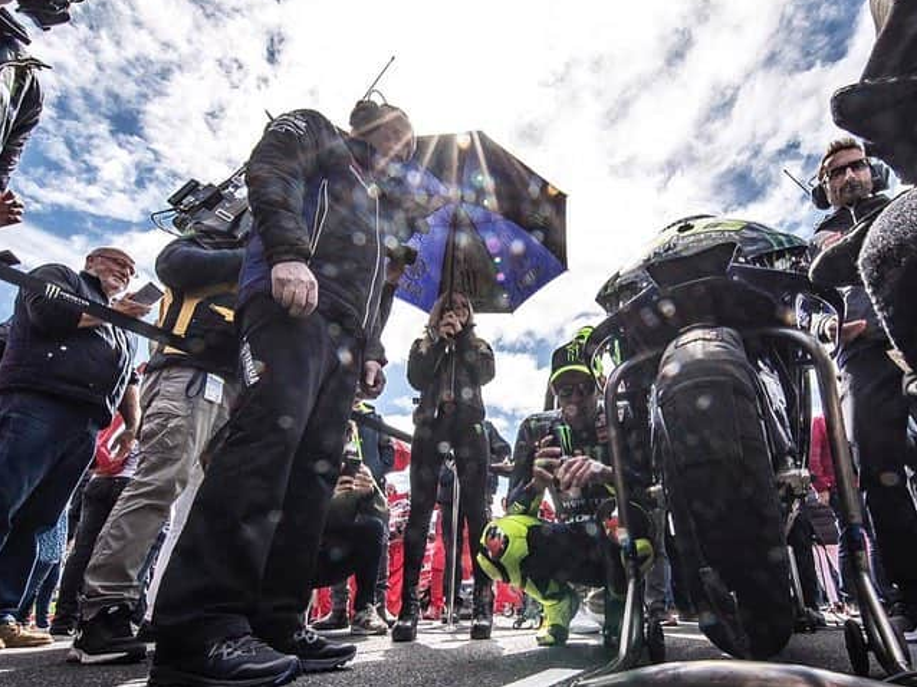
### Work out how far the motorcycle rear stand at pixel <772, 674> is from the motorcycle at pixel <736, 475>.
~0.47 m

